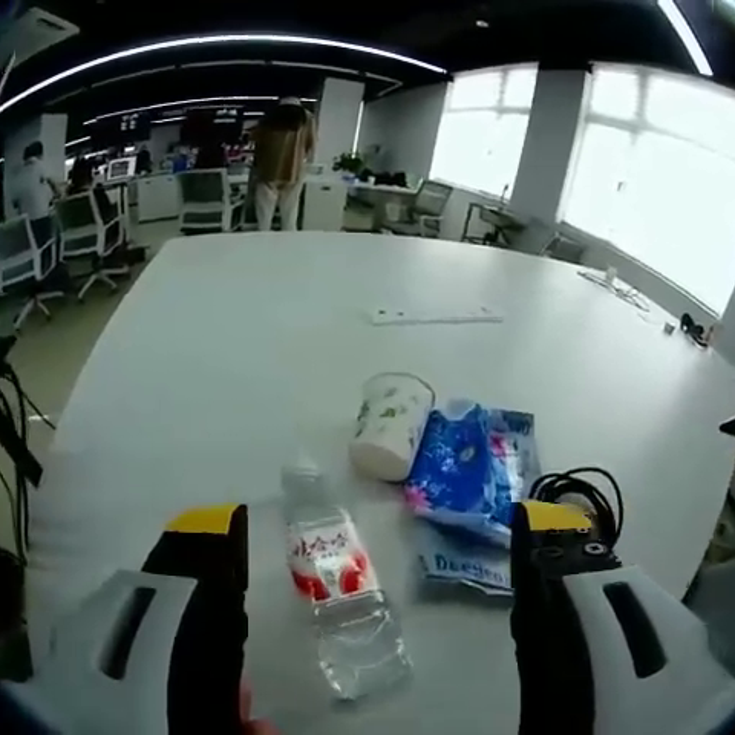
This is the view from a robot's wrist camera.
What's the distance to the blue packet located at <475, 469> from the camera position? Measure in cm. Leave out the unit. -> 25.4
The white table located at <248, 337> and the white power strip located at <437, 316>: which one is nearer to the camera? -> white table
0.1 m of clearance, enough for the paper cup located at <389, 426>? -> yes
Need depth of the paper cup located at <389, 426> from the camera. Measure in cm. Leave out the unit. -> 25.0
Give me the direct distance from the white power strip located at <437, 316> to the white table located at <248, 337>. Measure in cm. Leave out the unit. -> 32.0
